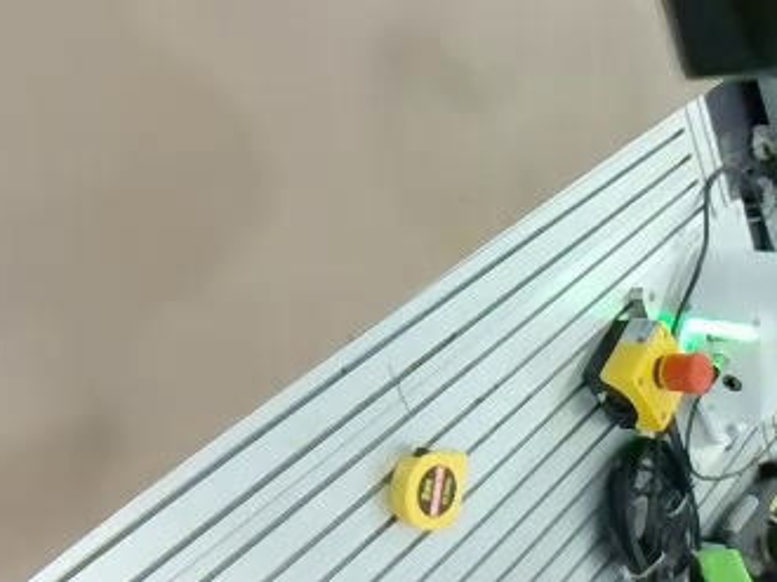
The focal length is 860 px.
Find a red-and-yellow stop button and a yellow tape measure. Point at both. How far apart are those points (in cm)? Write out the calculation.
Red-and-yellow stop button: pixel (658, 375), depth: about 76.1 cm
Yellow tape measure: pixel (429, 488), depth: about 63.6 cm
Difference across the image: about 22.1 cm
Depth difference = 76.1 - 63.6 = 12.5 cm
Straight-line distance = sqrt(difference across the image^2 + depth difference^2) = sqrt(22.1^2 + 12.5^2) = 25.4 cm
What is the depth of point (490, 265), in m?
0.693
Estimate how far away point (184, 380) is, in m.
0.365
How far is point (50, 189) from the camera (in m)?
0.316
